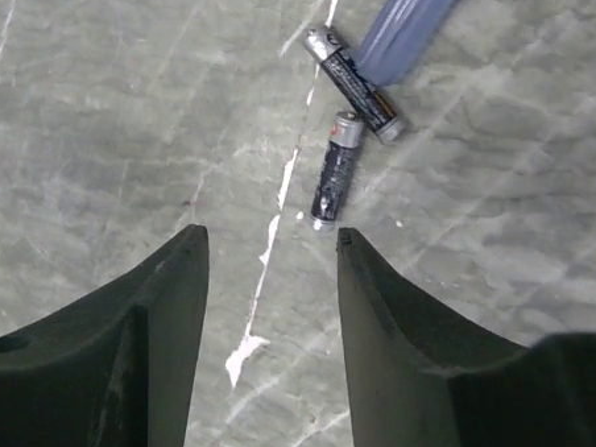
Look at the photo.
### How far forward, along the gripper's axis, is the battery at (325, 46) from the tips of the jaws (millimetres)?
63 mm from the fingertips.

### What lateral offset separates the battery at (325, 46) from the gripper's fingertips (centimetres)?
Maybe 1.6 cm to the right.

